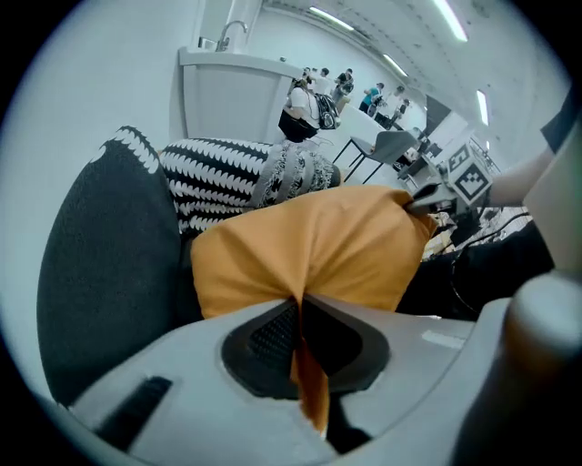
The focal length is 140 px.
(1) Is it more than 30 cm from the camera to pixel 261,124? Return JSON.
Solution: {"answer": true}
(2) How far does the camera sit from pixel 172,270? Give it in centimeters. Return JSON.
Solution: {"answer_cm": 27.3}
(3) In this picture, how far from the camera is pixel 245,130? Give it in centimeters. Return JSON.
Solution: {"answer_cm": 59.0}
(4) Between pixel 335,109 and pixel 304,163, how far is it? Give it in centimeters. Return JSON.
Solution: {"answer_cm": 109.9}
